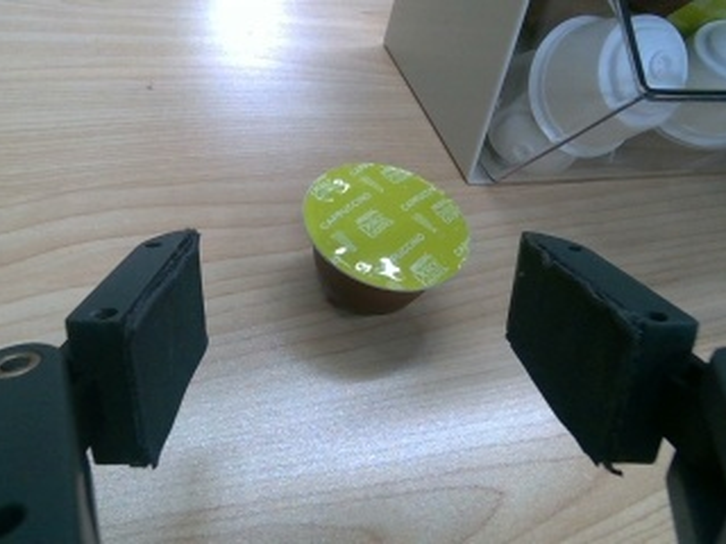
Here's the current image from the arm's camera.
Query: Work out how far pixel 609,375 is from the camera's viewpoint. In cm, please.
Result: 8.0cm
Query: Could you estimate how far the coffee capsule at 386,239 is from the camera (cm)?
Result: 14.9cm
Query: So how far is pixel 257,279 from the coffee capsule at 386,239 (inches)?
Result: 2.1in
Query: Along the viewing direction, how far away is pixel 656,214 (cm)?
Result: 25.0cm
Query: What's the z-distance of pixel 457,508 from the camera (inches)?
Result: 5.5in
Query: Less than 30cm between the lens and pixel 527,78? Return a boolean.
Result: true
